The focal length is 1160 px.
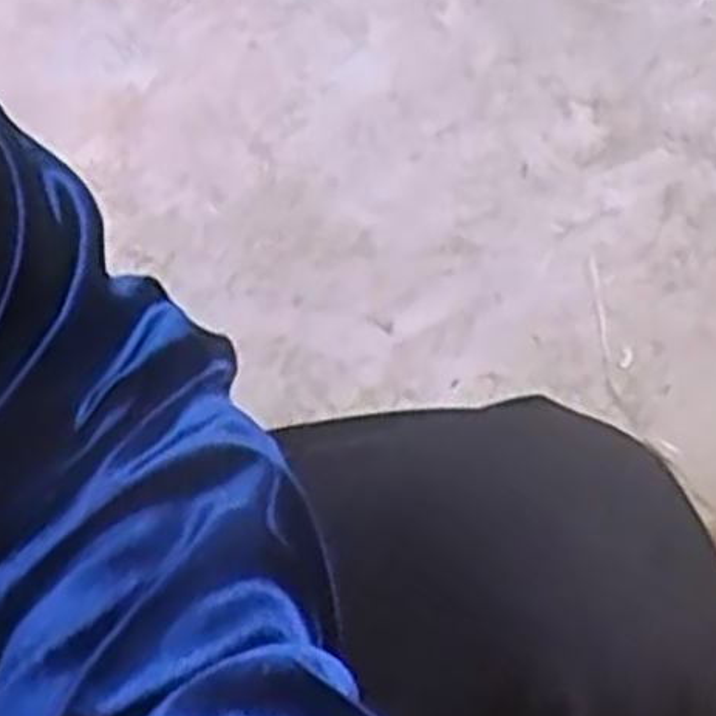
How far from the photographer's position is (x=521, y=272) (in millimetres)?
1083

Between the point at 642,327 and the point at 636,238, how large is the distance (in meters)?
0.083

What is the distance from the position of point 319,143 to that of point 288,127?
0.037 m

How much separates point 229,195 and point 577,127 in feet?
1.192

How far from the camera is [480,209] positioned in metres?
1.095

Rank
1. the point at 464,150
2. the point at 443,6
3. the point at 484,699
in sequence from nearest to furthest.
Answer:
the point at 484,699 → the point at 464,150 → the point at 443,6

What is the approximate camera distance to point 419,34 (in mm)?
1244

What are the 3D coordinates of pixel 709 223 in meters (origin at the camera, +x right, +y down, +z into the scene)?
(0.342, -0.131, 1.114)

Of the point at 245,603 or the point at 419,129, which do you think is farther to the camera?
the point at 419,129

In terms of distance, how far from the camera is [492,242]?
1.077 metres

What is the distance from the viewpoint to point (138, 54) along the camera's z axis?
120.5cm

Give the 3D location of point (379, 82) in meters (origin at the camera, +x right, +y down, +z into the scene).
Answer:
(0.022, -0.282, 1.167)

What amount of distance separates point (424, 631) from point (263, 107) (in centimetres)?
86.8

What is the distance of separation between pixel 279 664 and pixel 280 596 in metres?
0.032

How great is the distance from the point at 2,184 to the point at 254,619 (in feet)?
0.397

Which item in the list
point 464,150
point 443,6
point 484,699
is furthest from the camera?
point 443,6

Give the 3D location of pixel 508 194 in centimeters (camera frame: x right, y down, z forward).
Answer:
(14.6, -15.9, 111.4)

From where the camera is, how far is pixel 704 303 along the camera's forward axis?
1.092 meters

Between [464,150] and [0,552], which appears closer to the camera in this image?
[0,552]

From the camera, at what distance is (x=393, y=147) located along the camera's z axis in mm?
1091

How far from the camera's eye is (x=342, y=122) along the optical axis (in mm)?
1117

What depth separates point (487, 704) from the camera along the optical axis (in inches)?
13.16

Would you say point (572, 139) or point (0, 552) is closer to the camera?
point (0, 552)
